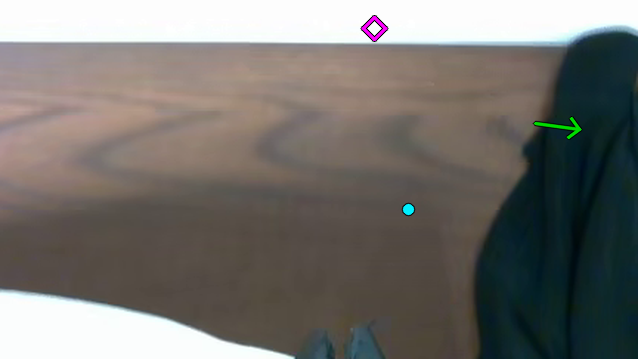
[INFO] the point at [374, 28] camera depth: 37cm.
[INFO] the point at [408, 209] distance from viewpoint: 33cm.
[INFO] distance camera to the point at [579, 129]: 32cm.
